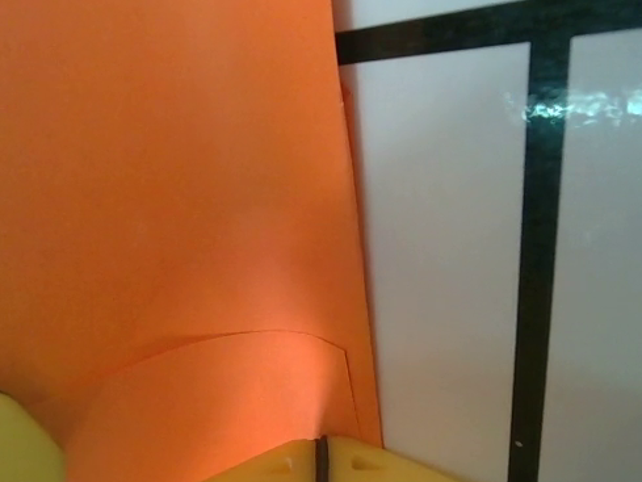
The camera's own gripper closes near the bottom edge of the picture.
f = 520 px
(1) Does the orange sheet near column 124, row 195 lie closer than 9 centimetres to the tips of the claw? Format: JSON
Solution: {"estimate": true}
